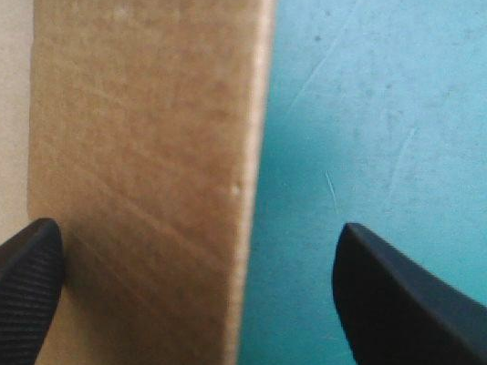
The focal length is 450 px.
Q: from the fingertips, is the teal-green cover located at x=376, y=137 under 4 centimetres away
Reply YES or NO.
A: NO
